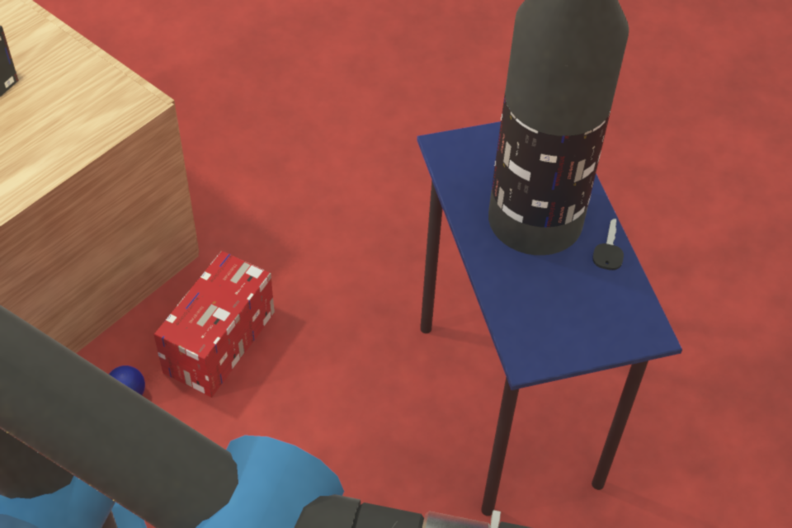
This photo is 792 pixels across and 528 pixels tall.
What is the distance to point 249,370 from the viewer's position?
134.7 centimetres

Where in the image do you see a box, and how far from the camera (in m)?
(215,323), 1.290 m

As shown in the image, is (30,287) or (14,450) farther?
(30,287)

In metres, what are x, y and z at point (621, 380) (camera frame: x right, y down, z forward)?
(0.254, 0.132, 1.353)

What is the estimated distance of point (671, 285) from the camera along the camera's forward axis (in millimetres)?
1437

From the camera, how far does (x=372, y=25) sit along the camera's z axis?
1.71m

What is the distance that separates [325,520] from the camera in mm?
857

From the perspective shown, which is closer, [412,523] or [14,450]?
[412,523]

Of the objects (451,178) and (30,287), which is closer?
(451,178)

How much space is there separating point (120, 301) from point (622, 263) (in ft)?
1.95

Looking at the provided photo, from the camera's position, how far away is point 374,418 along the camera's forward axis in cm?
131.4

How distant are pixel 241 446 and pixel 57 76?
0.56 meters

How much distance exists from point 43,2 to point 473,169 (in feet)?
2.82

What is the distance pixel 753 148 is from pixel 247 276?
70.2 centimetres

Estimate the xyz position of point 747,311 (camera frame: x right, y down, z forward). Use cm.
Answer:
(41.4, 5.6, 141.7)

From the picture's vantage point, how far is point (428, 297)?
132.9 centimetres

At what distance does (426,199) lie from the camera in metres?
1.51

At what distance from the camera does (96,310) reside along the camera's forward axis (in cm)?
134.1
